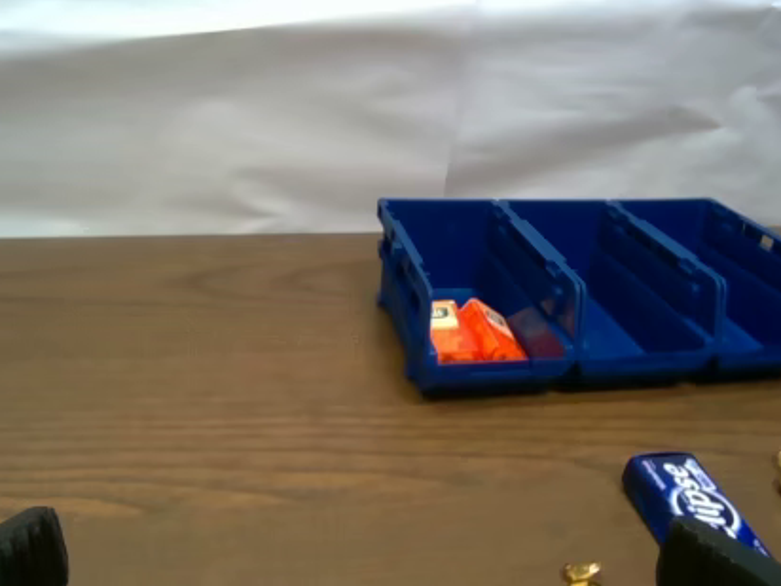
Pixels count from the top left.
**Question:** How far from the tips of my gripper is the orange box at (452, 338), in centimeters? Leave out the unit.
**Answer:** 32.1

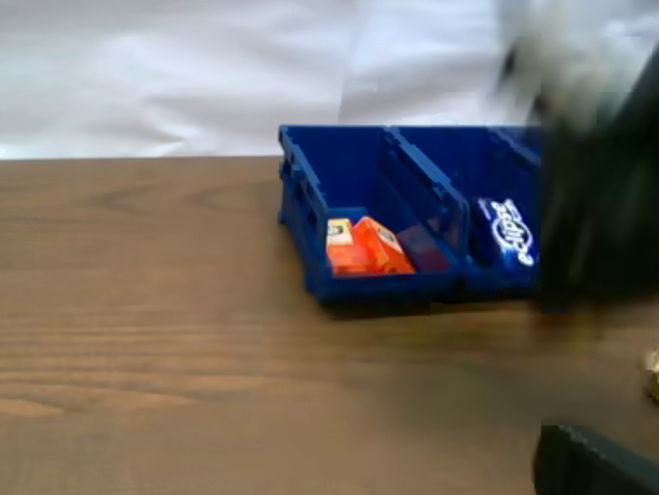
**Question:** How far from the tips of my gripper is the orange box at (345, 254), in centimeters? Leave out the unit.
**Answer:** 32.0

